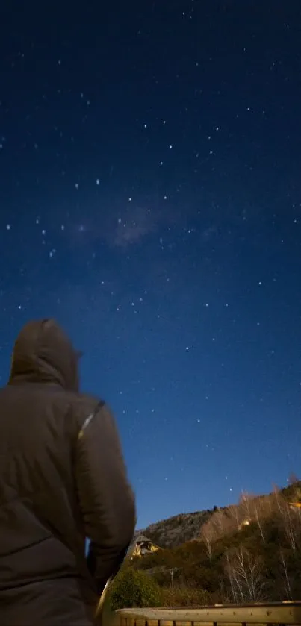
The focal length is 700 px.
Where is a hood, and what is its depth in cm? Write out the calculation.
Location: (45, 356)
Endpoints: (19, 334), (78, 385)
Size in pixels = sqrt((78 - 19)**2 + (385 - 334)**2) = 78 px
True size ~ 28.9 cm
Distance from the camera = focal length * true size / size in pixels = 700 * 28.9 / 78 = 259.4 cm
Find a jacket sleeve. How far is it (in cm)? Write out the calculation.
Location: (104, 495)
Endpoints: (98, 408), (101, 590)
Size in pixels = sqrt((101 - 98)**2 + (590 - 408)**2) = 182 px
True size ~ 64.2 cm
Distance from the camera = focal length * true size / size in pixels = 700 * 64.2 / 182 = 246.9 cm
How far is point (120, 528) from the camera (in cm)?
245.0
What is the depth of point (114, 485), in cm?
246.4
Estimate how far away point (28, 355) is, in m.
2.571
